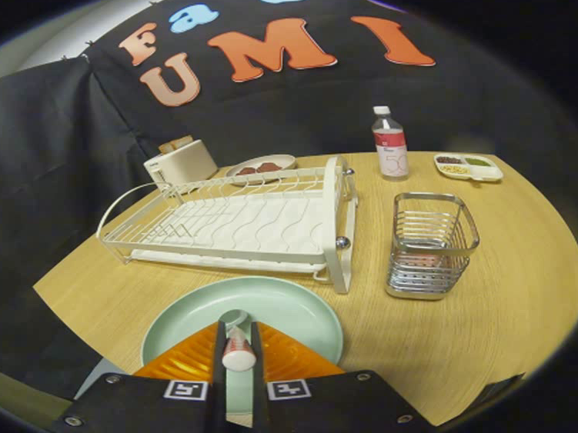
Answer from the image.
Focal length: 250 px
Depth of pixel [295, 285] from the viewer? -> 26.4 cm.
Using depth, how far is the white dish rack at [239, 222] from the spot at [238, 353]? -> 37.7 cm.
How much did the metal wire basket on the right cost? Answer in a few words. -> Can't tell from the photo.
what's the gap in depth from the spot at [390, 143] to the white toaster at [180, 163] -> 21.8 cm.
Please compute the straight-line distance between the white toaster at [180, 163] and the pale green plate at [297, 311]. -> 56.2 cm.
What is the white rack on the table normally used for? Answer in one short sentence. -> It is normally used for holding washed dishes while they dry.
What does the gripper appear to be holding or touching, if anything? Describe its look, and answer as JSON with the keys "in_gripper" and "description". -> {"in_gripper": true, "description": "a small object with a red and white end, between the fingers"}
